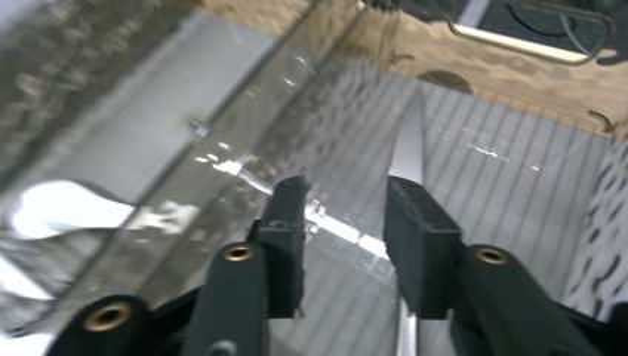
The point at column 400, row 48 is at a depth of 9.6 inches.
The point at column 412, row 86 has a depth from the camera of 9.4 inches.
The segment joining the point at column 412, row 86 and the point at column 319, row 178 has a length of 4.0 inches.
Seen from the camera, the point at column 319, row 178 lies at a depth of 8.2 inches.
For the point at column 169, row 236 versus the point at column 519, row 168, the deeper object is the point at column 519, row 168.
